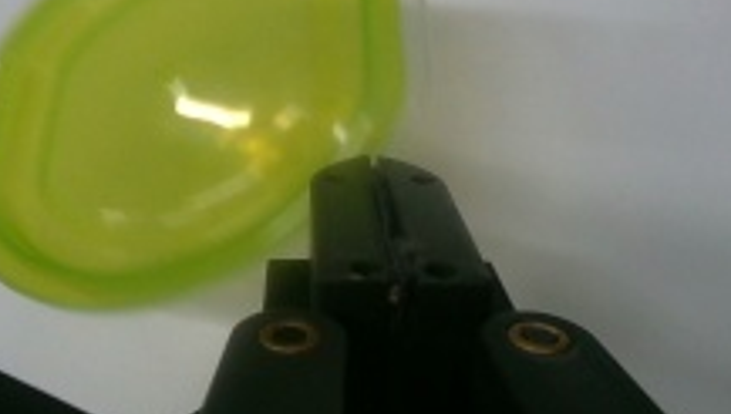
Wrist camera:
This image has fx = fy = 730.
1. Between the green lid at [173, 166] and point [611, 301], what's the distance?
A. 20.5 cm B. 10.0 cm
B.
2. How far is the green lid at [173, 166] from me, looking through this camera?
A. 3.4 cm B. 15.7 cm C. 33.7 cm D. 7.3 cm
B.
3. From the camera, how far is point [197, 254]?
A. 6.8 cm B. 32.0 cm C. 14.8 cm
C.
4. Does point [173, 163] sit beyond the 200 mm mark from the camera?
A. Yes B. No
B.
